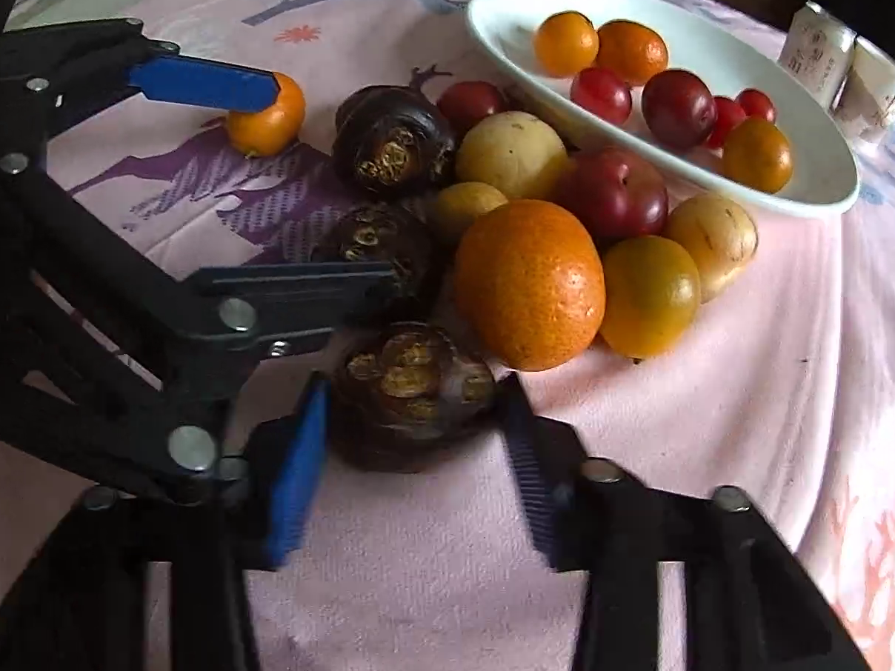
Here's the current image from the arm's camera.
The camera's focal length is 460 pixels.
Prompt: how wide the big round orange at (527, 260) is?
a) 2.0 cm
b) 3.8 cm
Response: b) 3.8 cm

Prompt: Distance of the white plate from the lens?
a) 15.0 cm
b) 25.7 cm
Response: b) 25.7 cm

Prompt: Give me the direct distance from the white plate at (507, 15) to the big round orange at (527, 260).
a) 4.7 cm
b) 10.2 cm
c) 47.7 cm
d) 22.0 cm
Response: d) 22.0 cm

